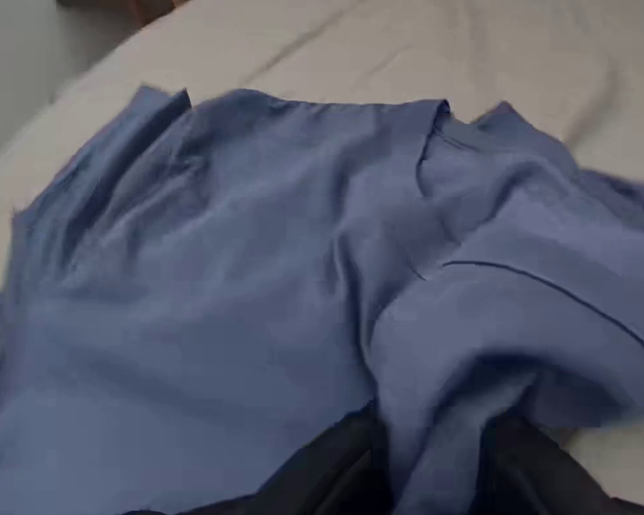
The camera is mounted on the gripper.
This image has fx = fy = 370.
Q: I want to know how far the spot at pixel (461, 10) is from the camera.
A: That's 0.279 meters.
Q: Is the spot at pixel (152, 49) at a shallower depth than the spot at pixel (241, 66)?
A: Nope
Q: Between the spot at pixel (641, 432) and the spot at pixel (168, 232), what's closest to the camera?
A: the spot at pixel (641, 432)
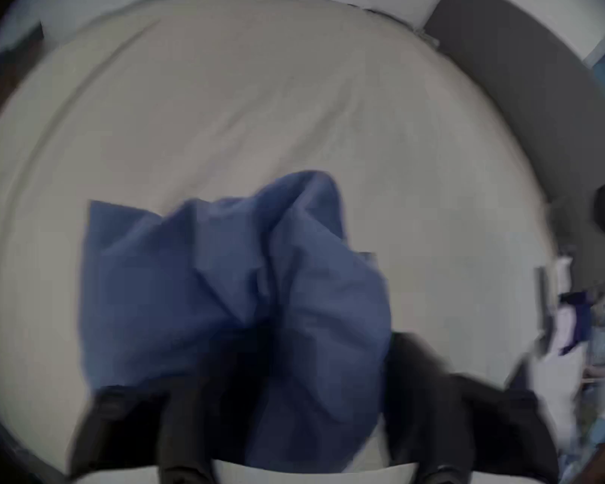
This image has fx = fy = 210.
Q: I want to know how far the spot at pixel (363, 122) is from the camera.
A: That's 0.223 meters.
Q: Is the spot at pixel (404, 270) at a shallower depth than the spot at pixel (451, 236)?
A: Yep
